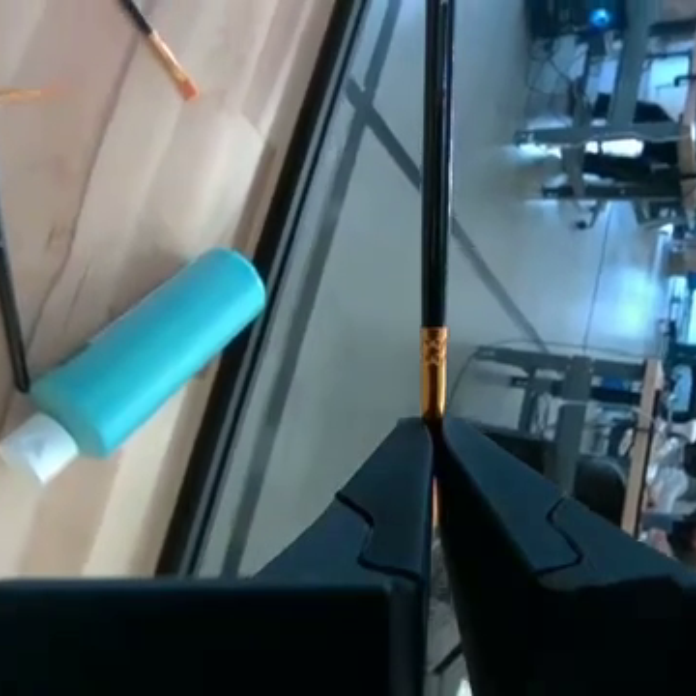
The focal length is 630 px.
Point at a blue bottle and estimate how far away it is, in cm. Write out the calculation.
Location: (115, 383)
Opposite edges: (12, 463), (258, 276)
Size in pixels = √((258 − 12)² + (463 − 276)²) = 309 px
Real size ≈ 16.1 cm
Depth = focal length × real size ÷ size in pixels = 630 × 16.1 ÷ 309 = 32.8 cm
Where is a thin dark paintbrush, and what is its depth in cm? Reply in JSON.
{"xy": [184, 84], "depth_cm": 36.9}
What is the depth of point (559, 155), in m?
3.664
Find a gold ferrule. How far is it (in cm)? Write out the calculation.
Location: (434, 337)
Opposite edges: (434, 327), (434, 418)
Size in pixels = 418 − 327 = 91 px
Real size ≈ 1.5 cm
Depth = focal length × real size ÷ size in pixels = 630 × 1.5 ÷ 91 = 10.4 cm
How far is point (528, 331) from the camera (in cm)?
369.2
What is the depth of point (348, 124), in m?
1.963
